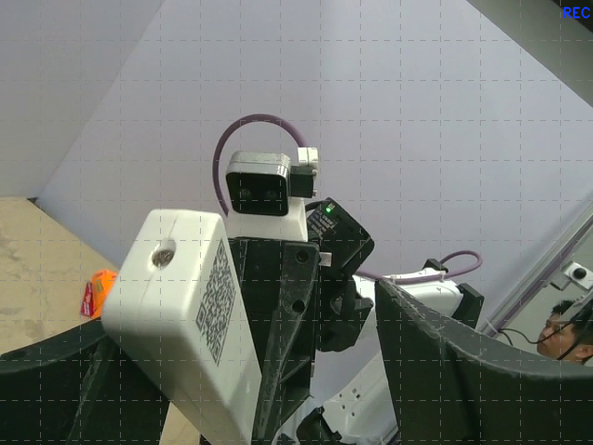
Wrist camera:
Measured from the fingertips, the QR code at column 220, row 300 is 48 millimeters away.
